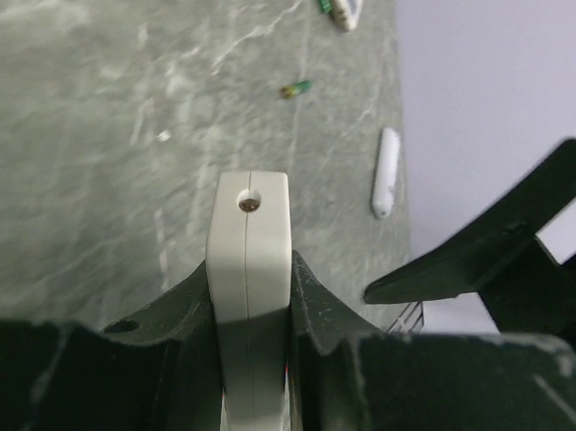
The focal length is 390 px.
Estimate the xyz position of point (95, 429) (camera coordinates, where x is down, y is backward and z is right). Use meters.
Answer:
(0.022, -0.040, -0.020)

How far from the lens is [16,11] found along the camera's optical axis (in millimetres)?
153

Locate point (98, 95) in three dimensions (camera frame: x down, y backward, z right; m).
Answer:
(-0.058, -0.185, -0.092)

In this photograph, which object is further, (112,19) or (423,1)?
(423,1)

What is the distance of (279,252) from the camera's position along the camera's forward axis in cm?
8.6

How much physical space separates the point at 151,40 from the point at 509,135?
2.159ft

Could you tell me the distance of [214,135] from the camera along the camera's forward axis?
10.17 inches

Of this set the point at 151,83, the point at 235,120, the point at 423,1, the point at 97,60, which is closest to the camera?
the point at 97,60

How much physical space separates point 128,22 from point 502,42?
0.684 metres

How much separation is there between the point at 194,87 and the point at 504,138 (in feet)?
2.052

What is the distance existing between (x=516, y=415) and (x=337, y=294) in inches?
15.93

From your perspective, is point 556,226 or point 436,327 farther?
point 436,327

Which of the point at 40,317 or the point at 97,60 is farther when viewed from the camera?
the point at 97,60

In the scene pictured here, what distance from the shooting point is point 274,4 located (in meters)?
0.333

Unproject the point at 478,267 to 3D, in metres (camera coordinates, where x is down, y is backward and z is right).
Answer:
(0.027, -0.202, 0.097)

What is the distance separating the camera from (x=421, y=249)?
0.770 m

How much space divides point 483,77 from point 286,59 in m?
0.501

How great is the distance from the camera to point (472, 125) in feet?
2.322

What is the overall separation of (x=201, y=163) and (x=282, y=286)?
6.79 inches

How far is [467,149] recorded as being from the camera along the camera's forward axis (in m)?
0.715

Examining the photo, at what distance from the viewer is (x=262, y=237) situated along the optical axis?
0.287 ft

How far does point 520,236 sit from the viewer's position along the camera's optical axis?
0.186m

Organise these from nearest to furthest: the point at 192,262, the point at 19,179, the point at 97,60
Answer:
1. the point at 19,179
2. the point at 97,60
3. the point at 192,262
